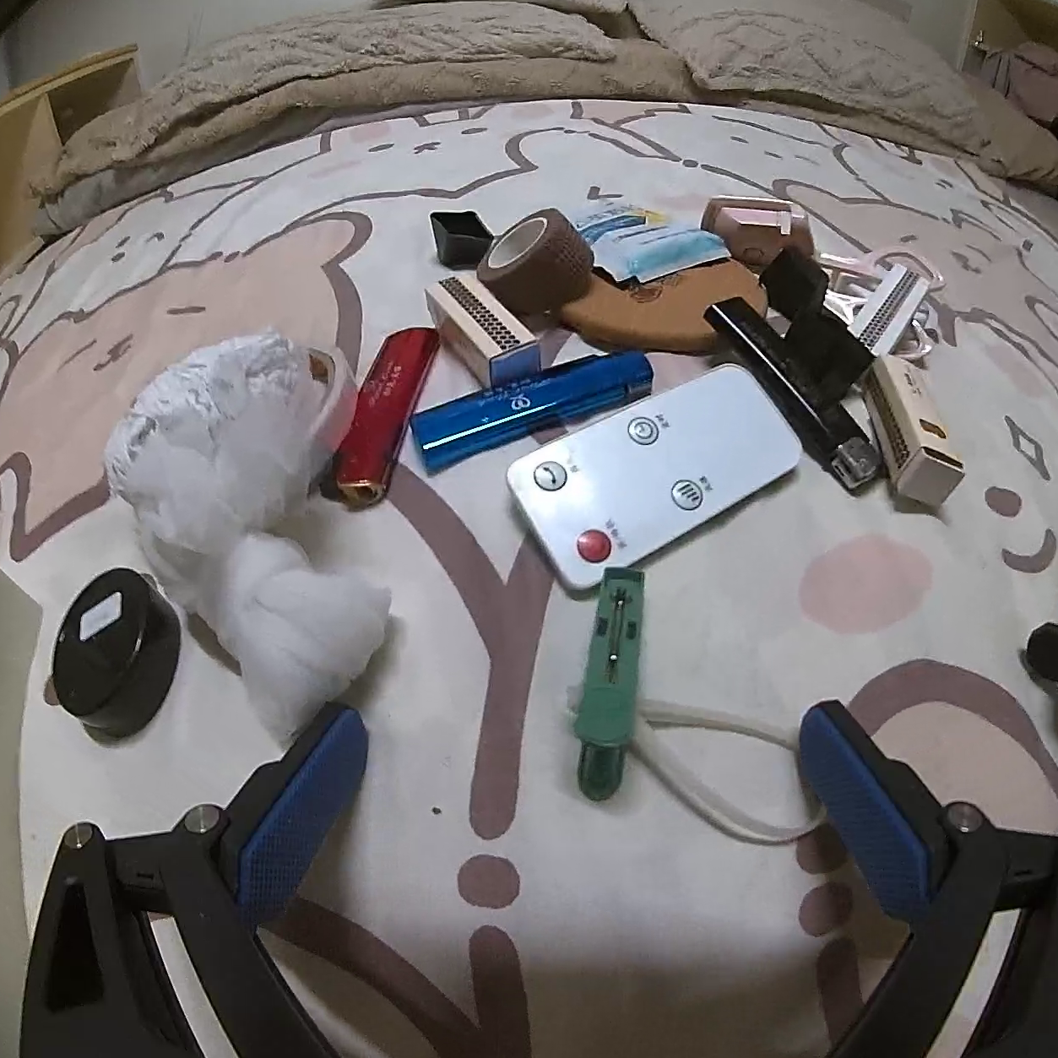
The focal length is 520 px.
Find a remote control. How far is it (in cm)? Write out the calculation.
Position in the image: (627, 485)
Endpoints: (623, 409), (690, 530)
Size in pixels = √((690 - 623)² + (530 - 409)²) = 138 px
Physical size ≈ 3.9 cm
Depth = focal length · physical size / size in pixels = 520 · 3.9 / 138 = 14.7 cm
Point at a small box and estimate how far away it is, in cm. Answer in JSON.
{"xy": [478, 328], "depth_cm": 16.2}
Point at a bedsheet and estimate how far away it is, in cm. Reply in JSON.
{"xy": [482, 919], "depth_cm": 8.9}
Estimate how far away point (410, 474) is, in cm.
15.3
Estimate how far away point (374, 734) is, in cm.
11.0
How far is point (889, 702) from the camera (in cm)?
11.3
